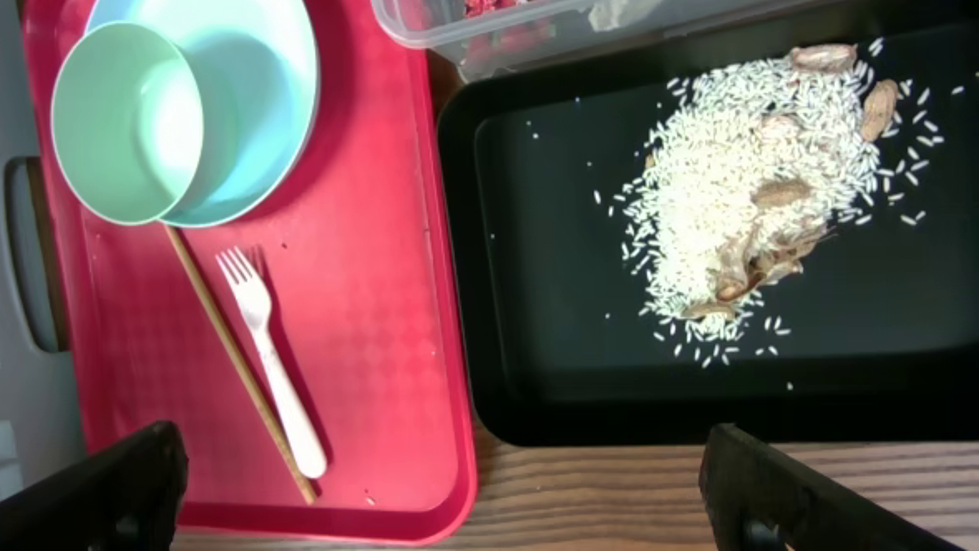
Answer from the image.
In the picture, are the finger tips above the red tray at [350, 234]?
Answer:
no
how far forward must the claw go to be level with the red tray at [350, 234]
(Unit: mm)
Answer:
roughly 236 millimeters
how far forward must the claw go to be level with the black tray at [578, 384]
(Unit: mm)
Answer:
roughly 171 millimeters
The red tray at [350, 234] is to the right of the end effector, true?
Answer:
no
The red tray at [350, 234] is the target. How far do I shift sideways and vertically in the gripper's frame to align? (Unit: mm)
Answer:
left by 59 millimeters; down by 58 millimeters
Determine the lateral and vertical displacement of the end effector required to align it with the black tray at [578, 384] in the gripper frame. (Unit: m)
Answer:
right by 0.074 meters; down by 0.121 meters
